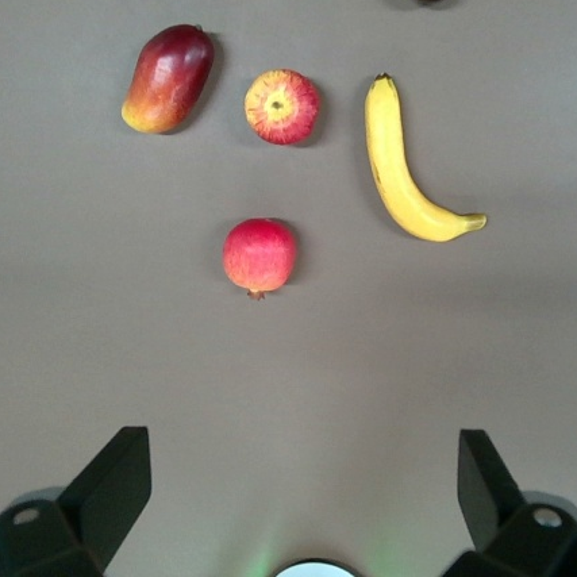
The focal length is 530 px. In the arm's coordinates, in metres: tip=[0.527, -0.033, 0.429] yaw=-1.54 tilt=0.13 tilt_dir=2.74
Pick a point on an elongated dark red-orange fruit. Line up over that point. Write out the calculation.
Elongated dark red-orange fruit: pixel (166, 79)
Spot straight below the gripper: (348, 234)
Offset right in the image ≈ -0.172 m
Offset up in the image ≈ 0.165 m
Image right, in the arm's axes = (cos(yaw), sin(yaw)) = (cos(-1.54), sin(-1.54)) = (0.031, -1.000)
Image up, in the arm's axes = (-sin(yaw), cos(yaw)) = (1.000, 0.031)
Move = offset right * image right + offset up * image up = -0.172 * (0.031, -1.000) + 0.165 * (1.000, 0.031) = (0.160, 0.177) m
Goal = tip + move = (0.527, -0.033) + (0.160, 0.177) = (0.687, 0.144) m
Length of the move = sqrt(0.160^2 + 0.177^2) = 0.239 m
Already lined up (within 0.02 m)? 0.239 >= 0.02, so no
